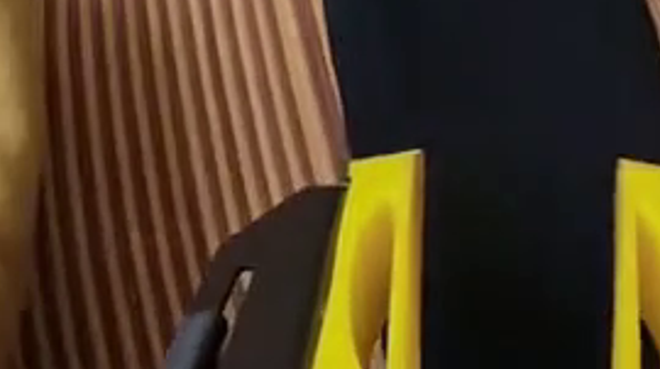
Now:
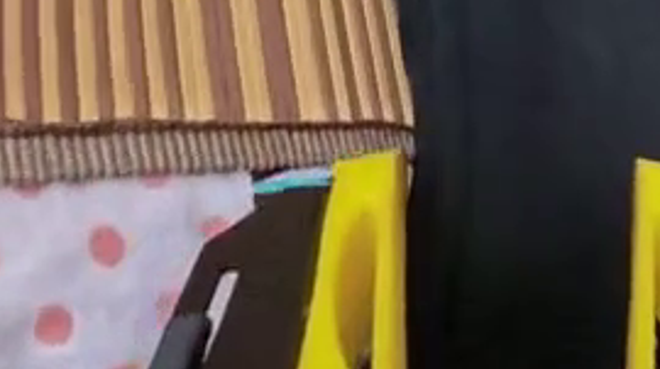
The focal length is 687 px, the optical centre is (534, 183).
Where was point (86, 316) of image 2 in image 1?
out of view
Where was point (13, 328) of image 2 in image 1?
out of view
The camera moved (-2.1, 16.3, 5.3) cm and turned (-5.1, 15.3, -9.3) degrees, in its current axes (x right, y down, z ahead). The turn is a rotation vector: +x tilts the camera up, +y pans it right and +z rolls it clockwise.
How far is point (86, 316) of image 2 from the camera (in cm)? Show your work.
In image 1: out of view, so can't triangulate
Estimated depth ≈ 21.7 cm
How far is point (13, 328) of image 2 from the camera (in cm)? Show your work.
In image 1: out of view, so can't triangulate
Estimated depth ≈ 19.4 cm
